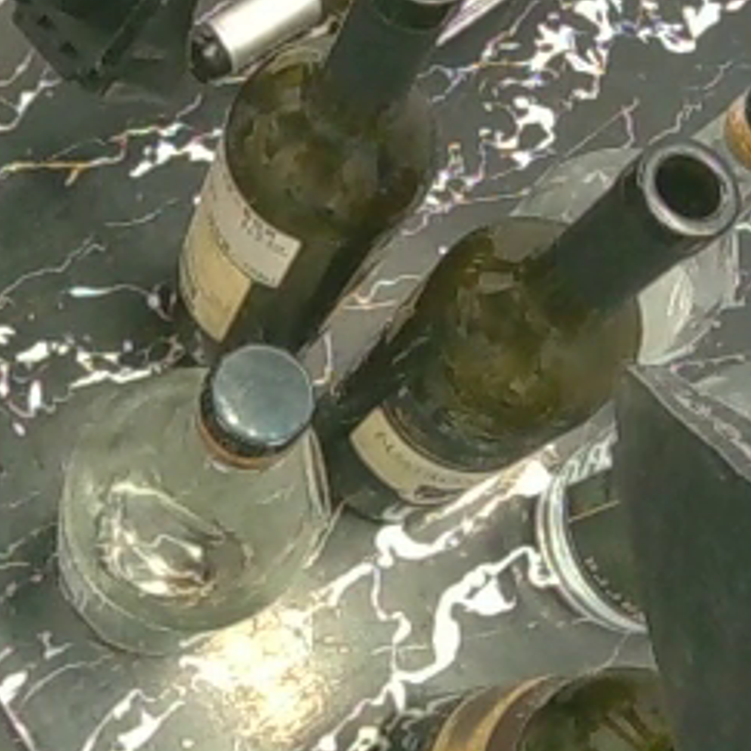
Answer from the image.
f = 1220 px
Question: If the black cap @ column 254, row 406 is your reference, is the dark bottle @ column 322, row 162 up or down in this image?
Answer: Up

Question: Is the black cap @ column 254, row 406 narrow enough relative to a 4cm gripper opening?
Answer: Yes

